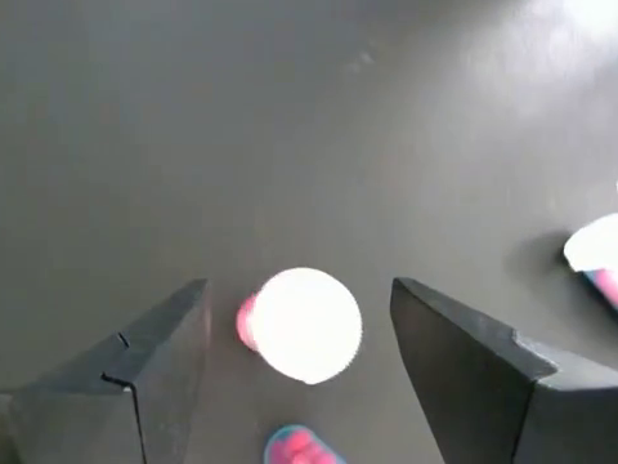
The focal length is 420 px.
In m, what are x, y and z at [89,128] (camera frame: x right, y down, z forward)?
(-0.089, -0.042, 0.162)

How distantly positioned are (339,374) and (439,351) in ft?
0.297

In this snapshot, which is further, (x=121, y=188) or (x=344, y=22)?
(x=344, y=22)

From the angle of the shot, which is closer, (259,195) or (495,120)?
(259,195)

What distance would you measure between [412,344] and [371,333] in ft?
0.263

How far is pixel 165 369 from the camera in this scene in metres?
0.070

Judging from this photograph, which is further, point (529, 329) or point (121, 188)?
point (529, 329)

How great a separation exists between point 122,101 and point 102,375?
140 millimetres

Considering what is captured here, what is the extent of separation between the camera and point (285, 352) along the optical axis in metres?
0.100

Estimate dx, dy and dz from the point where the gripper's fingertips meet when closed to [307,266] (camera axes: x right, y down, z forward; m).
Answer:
(-0.002, -0.005, 0.064)

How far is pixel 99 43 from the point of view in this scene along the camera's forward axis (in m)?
0.170

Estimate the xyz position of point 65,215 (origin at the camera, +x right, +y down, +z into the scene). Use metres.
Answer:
(-0.094, -0.006, 0.153)

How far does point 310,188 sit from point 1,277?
0.124 metres

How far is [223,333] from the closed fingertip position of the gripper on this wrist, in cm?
6.4

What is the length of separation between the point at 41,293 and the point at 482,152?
20.0 cm

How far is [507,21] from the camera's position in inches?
9.05

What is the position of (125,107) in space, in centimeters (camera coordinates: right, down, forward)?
(-7.6, -5.1, 16.8)

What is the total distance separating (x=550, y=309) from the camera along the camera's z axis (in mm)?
198

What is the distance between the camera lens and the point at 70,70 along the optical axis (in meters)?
0.165

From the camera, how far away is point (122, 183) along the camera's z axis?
0.161 meters

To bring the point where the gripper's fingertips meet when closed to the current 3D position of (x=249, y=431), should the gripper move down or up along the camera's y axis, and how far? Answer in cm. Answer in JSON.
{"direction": "down", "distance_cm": 5.6}

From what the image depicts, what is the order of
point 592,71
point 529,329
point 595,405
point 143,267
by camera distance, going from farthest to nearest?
point 592,71 > point 529,329 > point 143,267 > point 595,405

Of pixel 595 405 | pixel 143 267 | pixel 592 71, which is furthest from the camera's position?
pixel 592 71

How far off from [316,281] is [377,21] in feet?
0.515

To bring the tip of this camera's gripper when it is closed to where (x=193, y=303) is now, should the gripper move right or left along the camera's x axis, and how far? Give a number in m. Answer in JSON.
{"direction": "left", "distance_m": 0.025}

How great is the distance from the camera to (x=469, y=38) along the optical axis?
22.1cm

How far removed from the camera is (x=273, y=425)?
157 millimetres
